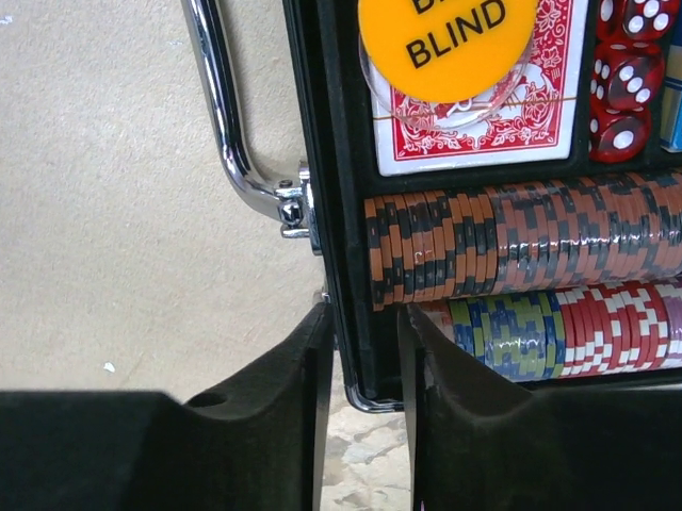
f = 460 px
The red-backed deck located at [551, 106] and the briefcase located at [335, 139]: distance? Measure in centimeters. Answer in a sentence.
Measured in 3D, the distance from the red-backed deck located at [551, 106] to the briefcase located at [335, 139] is 7.0 centimeters.

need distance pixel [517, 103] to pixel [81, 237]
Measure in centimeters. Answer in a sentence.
Measured point to point, pixel [517, 103] and pixel [81, 237] are 17.7 centimeters apart.

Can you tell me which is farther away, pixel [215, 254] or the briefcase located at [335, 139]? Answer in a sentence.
Comparing the briefcase located at [335, 139] and pixel [215, 254], the more distant object is pixel [215, 254].

